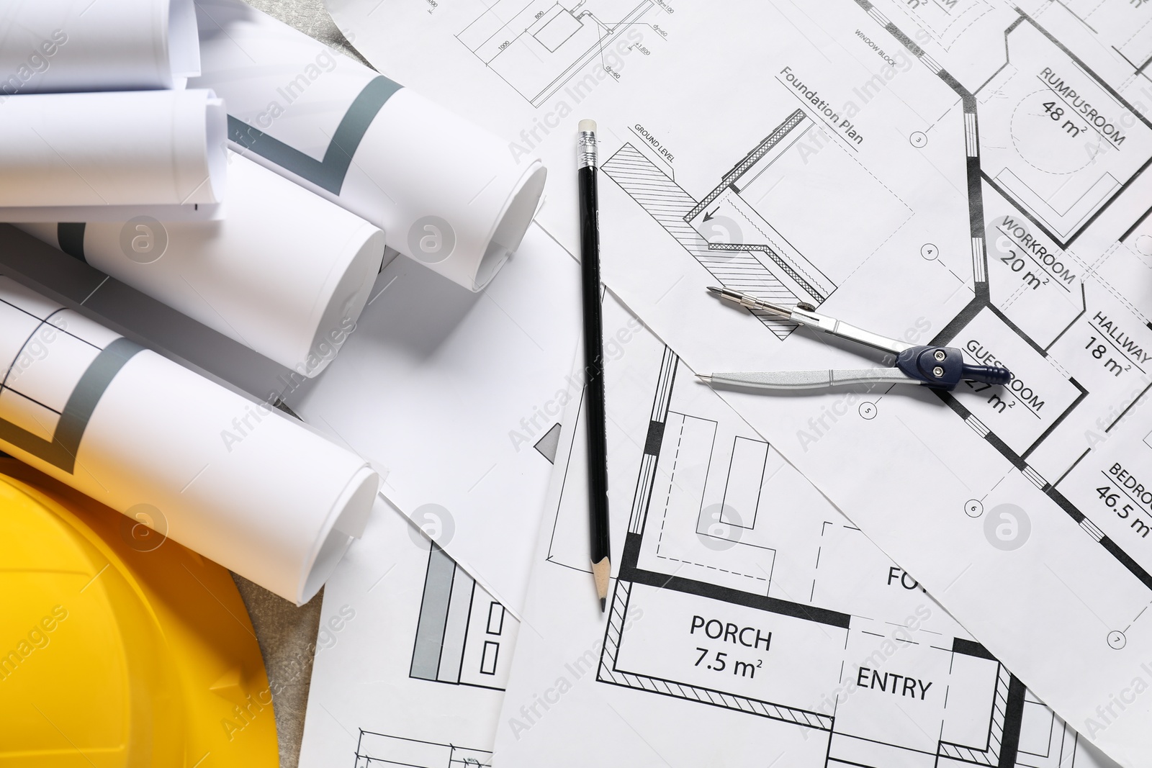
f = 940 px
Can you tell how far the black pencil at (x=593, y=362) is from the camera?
Maybe 36.8 cm.
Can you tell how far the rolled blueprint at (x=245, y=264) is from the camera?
Maybe 32.0 cm.
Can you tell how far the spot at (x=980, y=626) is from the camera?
Maybe 36.0 cm.
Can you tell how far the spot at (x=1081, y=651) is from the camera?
Maybe 36.0 cm.
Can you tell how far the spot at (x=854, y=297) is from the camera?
Maybe 37.7 cm.
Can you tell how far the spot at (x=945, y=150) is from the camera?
Maybe 38.5 cm.
